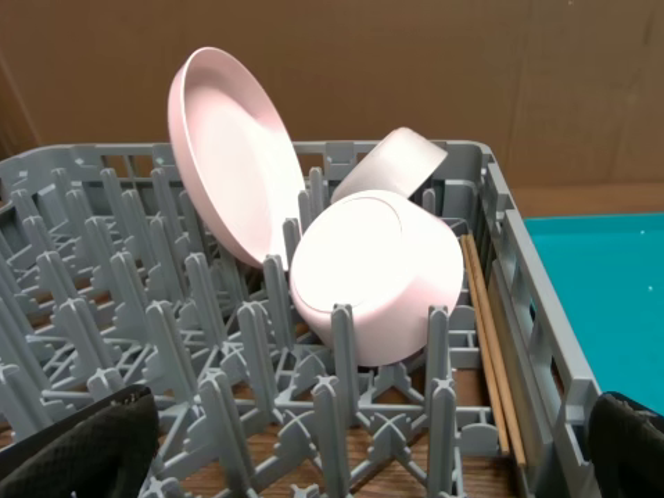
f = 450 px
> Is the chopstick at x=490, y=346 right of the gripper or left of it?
right
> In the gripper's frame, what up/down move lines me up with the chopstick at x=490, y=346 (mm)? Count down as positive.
123
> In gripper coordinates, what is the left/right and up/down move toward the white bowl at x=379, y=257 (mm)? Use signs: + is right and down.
[2, 48]
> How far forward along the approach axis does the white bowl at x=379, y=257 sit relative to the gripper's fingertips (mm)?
166
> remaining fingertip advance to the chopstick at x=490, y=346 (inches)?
7.0
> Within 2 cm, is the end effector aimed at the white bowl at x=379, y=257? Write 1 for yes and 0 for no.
0
